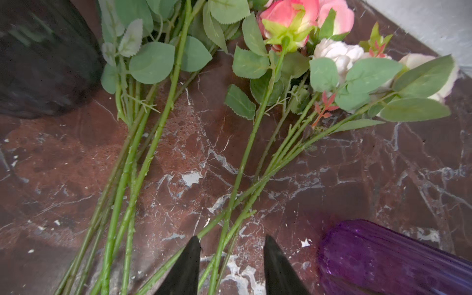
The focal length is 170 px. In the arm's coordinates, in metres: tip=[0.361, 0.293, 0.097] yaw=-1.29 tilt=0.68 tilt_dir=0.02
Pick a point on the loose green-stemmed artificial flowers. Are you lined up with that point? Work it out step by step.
Loose green-stemmed artificial flowers: pixel (151, 62)
Where the gripper would land if lowered vertically: (211, 213)
Error right in the picture ≈ -0.059 m
Error up in the picture ≈ 0.127 m
Picture right, in the arm's axes = (cos(yaw), sin(yaw)) = (cos(-1.29), sin(-1.29)) = (0.277, -0.961)
Picture up, in the arm's axes = (-sin(yaw), cos(yaw)) = (0.961, 0.277)
Move = error right × picture right + error up × picture up = -0.059 × (0.277, -0.961) + 0.127 × (0.961, 0.277) = (0.106, 0.092) m
Target = tip + move = (0.361, 0.293) + (0.106, 0.092) = (0.467, 0.385) m
Distance to move = √(0.106² + 0.092²) = 0.140 m
Lined up (within 0.02 m)? 0.140 ≥ 0.02, so no
